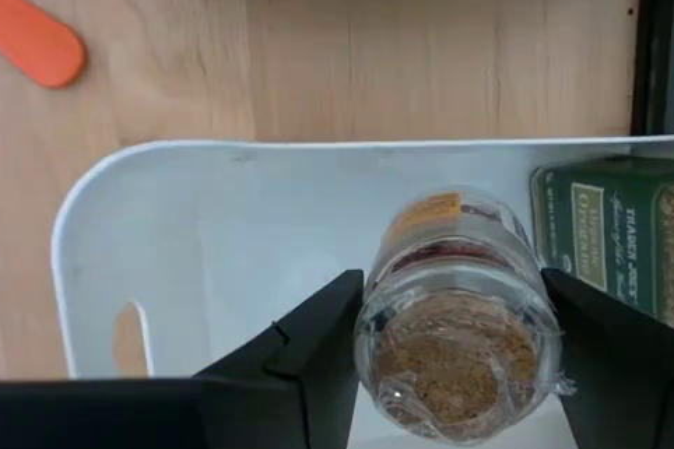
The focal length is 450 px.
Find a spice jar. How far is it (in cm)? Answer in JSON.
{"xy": [455, 322], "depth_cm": 8.0}
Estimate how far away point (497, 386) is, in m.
0.081
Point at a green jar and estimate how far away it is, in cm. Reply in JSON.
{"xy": [627, 241], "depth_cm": 12.7}
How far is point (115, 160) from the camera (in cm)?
9.2
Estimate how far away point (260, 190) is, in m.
0.173
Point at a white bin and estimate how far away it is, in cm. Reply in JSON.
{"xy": [221, 221], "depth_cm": 17.1}
